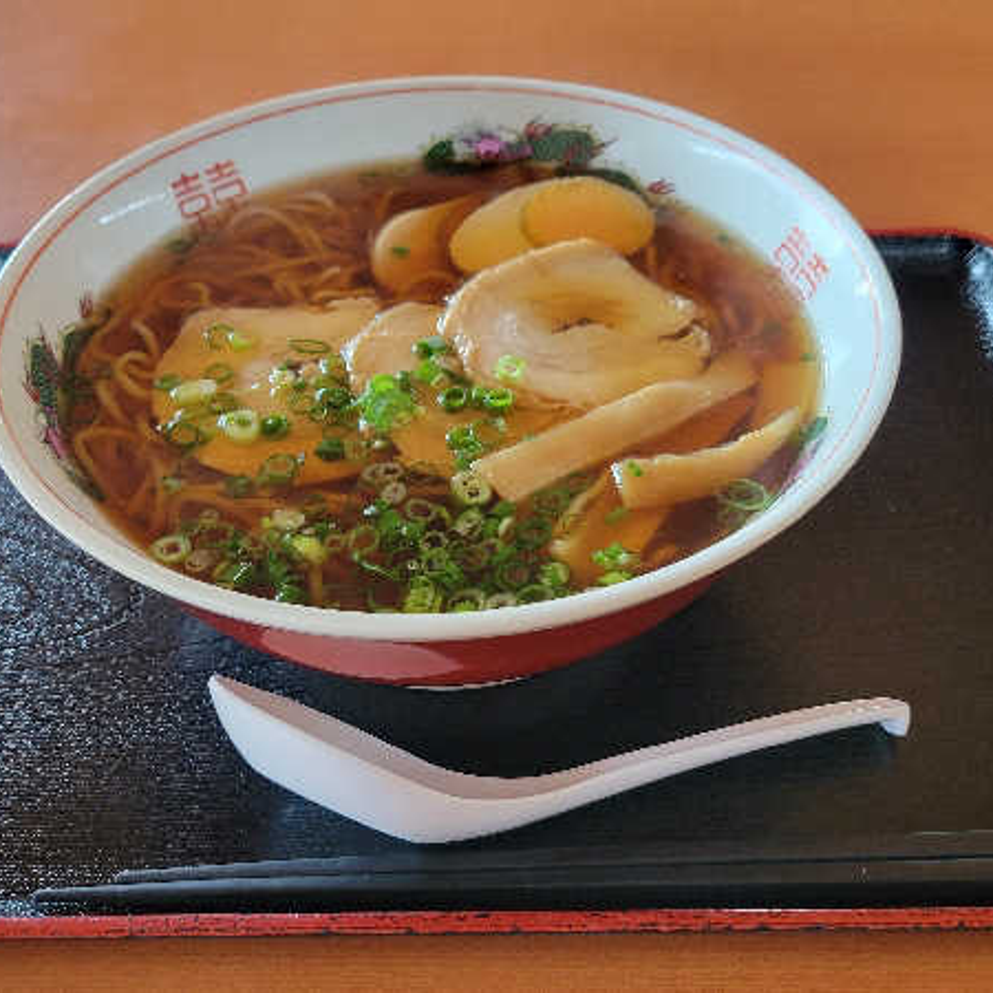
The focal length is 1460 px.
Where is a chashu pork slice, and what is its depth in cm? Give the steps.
Pixel: (572, 327)
Opposite edges: (444, 316), (707, 338)
Size in the image = sqrt((707 - 444)**2 + (338 - 316)**2) = 264 px
True size ~ 7.0 cm
Depth = focal length * true size / size in the image = 1460 * 7.0 / 264 = 38.7 cm
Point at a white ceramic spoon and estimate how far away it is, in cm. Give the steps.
Pixel: (462, 795)
Opposite edges: (257, 769), (905, 729)
Size in the image = sqrt((905 - 257)**2 + (769 - 729)**2) = 649 px
True size ~ 13.2 cm
Depth = focal length * true size / size in the image = 1460 * 13.2 / 649 = 29.7 cm
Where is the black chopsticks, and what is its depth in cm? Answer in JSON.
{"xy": [634, 872], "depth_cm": 28.5}
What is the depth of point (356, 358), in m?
0.38
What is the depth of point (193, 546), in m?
0.34
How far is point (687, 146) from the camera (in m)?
0.40
